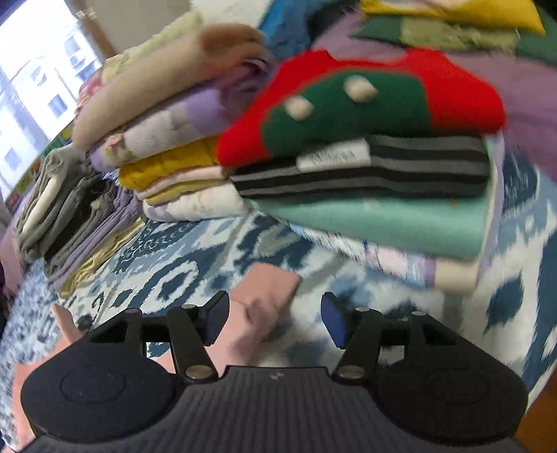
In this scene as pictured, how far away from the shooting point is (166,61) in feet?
0.533

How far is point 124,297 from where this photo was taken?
0.305 meters

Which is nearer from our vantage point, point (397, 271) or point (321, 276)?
point (397, 271)

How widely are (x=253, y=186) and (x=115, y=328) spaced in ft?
0.456

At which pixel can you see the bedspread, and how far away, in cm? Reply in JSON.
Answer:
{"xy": [167, 258], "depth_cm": 31.9}

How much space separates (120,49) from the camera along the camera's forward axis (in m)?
1.120

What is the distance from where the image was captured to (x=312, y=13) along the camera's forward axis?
0.383 meters

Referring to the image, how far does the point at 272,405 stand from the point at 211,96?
0.701ft

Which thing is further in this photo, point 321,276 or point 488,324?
point 321,276

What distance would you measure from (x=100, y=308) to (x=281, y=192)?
332 millimetres

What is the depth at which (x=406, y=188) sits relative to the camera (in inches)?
4.97

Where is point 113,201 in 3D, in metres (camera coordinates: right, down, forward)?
(-0.291, -0.061, 0.399)

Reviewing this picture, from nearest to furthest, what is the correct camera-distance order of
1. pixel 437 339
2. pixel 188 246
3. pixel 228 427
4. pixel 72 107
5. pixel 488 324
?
pixel 228 427 < pixel 437 339 < pixel 488 324 < pixel 188 246 < pixel 72 107

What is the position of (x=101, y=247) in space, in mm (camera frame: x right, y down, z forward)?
(-319, 22, 397)

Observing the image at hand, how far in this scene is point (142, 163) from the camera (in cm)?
27.4

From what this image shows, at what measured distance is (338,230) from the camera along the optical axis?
0.183 m

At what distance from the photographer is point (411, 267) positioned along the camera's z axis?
0.486 ft

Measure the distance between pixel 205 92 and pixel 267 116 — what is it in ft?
0.280

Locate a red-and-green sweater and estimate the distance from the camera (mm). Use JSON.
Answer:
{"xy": [366, 104], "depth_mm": 108}
